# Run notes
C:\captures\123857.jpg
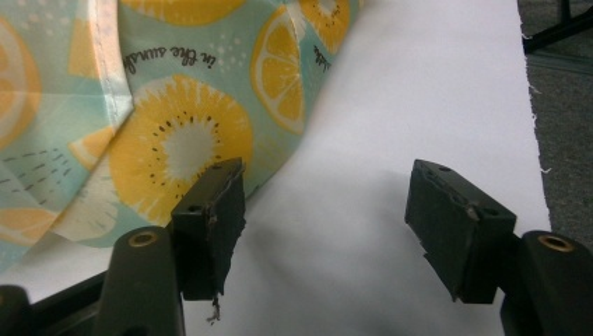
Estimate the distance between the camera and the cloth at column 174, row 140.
Approximately 9.4 centimetres
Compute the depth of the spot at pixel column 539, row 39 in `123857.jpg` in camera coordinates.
Approximately 103.3 centimetres
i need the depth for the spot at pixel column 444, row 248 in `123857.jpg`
Approximately 7.6 centimetres
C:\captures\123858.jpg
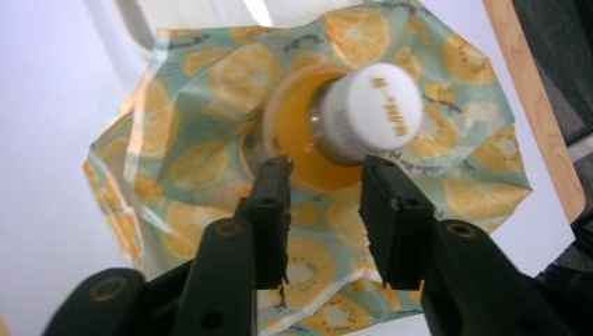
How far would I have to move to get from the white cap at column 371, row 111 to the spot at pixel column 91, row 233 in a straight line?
Approximately 21.7 centimetres
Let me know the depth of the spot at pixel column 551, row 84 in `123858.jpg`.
Approximately 123.8 centimetres
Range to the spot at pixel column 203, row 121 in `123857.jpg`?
Approximately 9.9 centimetres
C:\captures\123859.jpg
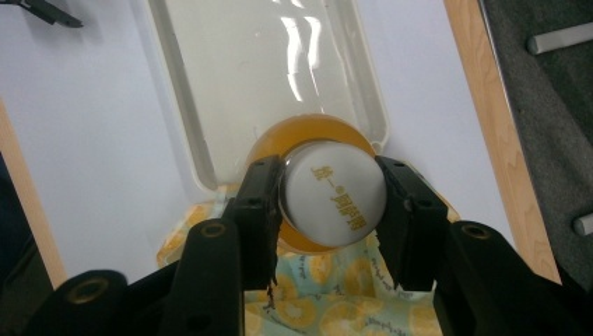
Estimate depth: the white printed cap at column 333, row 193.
Approximately 9.3 centimetres
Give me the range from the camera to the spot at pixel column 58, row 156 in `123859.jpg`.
Approximately 29.0 centimetres
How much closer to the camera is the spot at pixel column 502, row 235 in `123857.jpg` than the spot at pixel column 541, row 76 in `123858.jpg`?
115.8 centimetres
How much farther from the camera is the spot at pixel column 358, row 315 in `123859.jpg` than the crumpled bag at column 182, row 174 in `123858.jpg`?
5.6 centimetres
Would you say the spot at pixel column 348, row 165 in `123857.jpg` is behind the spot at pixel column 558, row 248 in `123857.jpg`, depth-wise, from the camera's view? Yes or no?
Yes
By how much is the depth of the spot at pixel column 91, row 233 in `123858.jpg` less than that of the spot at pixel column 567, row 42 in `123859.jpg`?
95.7 centimetres
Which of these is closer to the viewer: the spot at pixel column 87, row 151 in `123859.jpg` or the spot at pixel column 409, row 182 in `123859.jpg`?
The spot at pixel column 409, row 182 in `123859.jpg`
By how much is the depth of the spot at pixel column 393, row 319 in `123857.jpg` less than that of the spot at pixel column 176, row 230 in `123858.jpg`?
9.1 centimetres
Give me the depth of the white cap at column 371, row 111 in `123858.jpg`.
Approximately 9.8 centimetres
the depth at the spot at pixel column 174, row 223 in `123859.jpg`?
Approximately 31.1 centimetres
